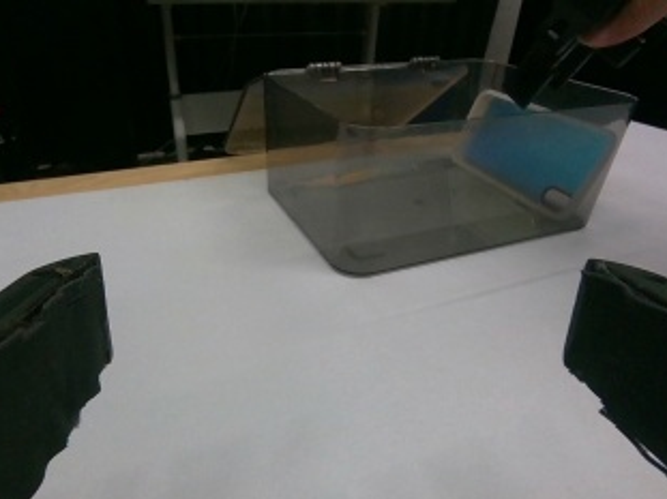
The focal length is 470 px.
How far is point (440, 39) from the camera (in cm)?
194.8
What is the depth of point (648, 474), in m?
0.185
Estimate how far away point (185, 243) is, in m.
0.334
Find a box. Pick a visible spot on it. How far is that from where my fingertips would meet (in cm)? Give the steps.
Where the fingertips would meet: pixel (336, 284), depth ≈ 11.2 cm
Box: pixel (425, 174), depth ≈ 27.4 cm
Ahead = object depth − fingertip depth = 27.4 − 11.2 = 16.2 cm
Right of the fingertips ≈ 6.8 cm
Down from the fingertips ≈ -5.5 cm
Distance = √(ahead² + right² + down²) = √(16.2² + 6.8² + (-5.5)²) = 18.4 cm
